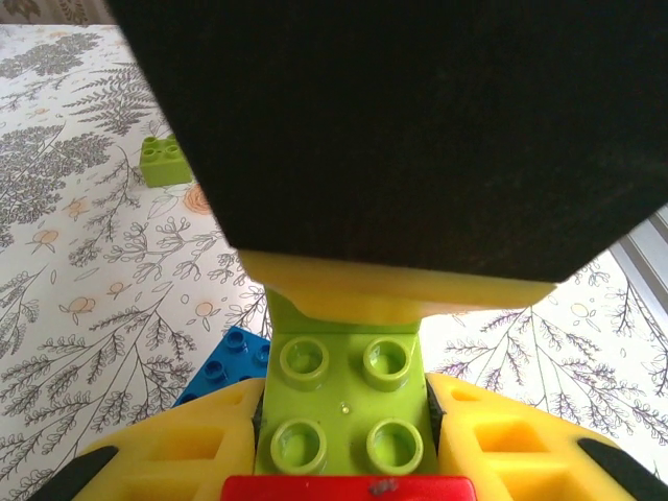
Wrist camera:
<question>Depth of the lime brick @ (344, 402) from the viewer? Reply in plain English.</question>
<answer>It's about 7.5 cm away.</answer>
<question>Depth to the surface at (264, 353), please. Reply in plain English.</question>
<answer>Approximately 17.8 cm.</answer>
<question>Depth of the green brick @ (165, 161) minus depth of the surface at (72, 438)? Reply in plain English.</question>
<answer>About 10.7 cm further away.</answer>
